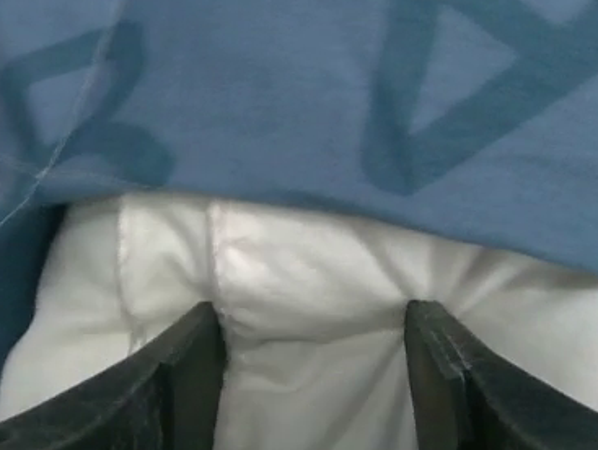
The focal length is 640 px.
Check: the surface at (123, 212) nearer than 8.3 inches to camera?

Yes

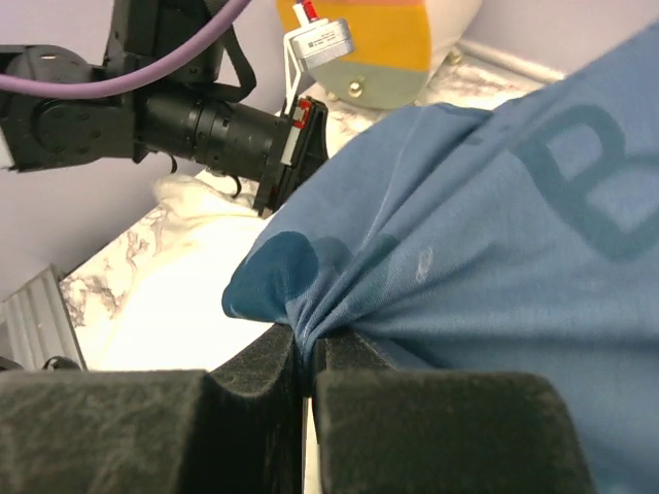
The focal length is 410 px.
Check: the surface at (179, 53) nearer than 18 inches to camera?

Yes

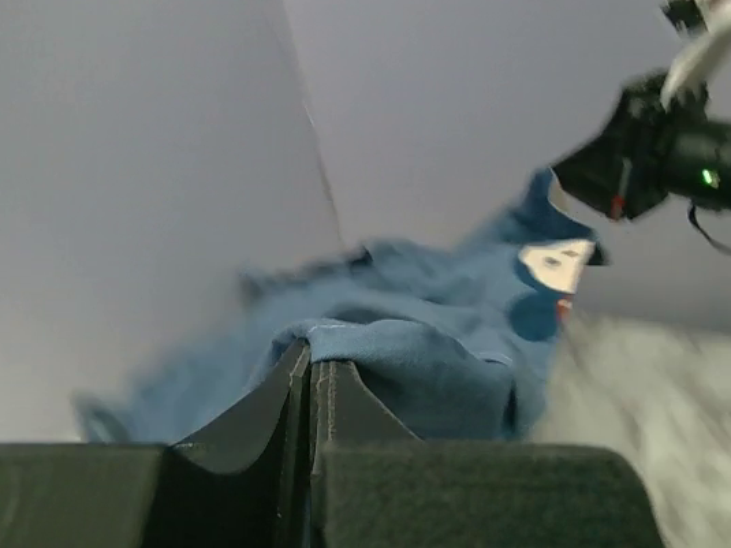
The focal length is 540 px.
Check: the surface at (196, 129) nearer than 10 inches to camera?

No

